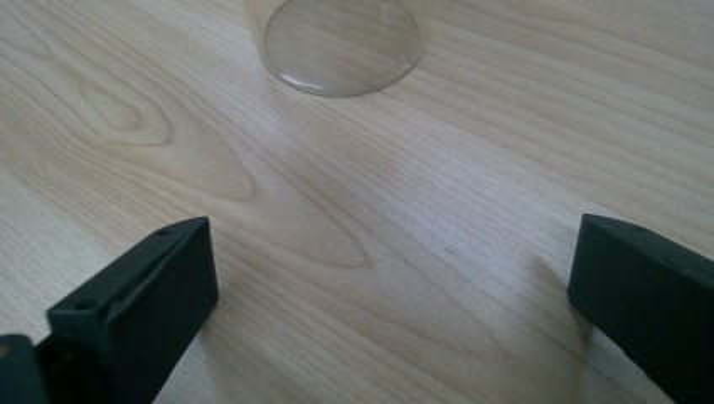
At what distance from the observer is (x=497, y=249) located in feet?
0.34

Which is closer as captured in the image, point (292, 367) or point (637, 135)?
point (292, 367)

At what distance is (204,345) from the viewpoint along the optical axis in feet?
0.30

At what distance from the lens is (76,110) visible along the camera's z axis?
12.6 centimetres

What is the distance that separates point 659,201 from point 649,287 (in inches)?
2.37

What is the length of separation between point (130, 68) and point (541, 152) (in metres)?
0.15

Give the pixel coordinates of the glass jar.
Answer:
(341, 46)

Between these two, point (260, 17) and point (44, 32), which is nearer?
point (260, 17)

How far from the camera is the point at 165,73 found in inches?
5.24

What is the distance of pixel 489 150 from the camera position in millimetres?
117

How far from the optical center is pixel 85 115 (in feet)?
0.41

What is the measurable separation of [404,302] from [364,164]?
0.144ft

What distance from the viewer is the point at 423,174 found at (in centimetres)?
11.3

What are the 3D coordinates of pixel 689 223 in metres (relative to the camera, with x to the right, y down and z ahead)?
(0.096, 0.006, 0.105)

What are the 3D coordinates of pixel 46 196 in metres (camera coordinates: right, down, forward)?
(-0.095, -0.002, 0.111)

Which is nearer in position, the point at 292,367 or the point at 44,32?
the point at 292,367

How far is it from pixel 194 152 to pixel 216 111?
0.056 ft

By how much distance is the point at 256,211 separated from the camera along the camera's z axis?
10.8 centimetres
